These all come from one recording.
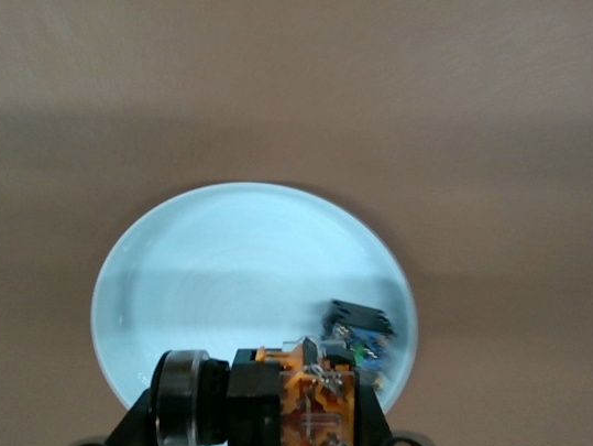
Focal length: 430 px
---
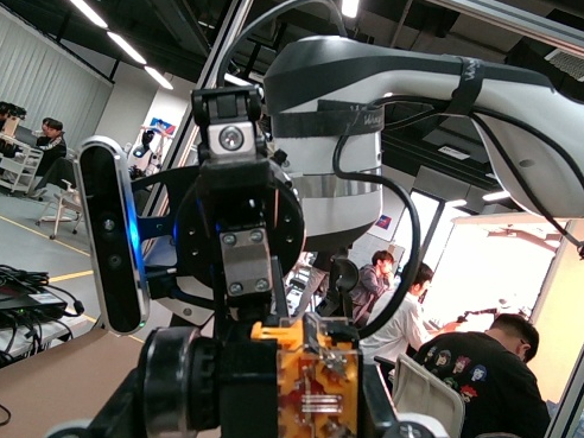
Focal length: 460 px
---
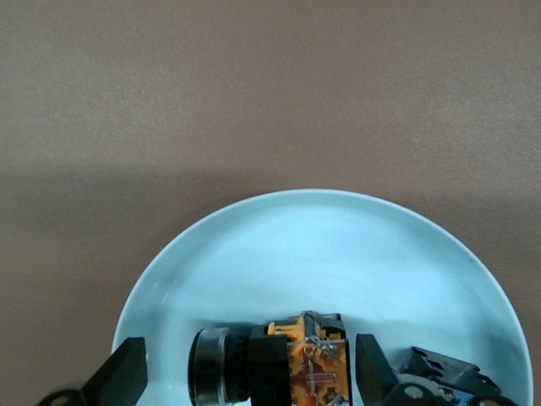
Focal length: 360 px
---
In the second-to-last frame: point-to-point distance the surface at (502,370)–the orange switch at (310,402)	175.9cm
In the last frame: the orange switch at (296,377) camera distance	14.3cm
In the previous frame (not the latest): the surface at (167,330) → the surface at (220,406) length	3.1cm
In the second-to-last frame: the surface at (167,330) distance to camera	14.8cm
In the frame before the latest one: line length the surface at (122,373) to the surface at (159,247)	89.4cm
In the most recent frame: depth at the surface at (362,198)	14.2cm
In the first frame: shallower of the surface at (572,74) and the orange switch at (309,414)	The orange switch at (309,414)
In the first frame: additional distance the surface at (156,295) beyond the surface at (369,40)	3.7cm
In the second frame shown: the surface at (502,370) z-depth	165.1cm
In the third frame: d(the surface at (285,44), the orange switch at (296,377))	14.2cm
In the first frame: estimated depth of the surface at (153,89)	21.7cm
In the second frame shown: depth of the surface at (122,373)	104.5cm
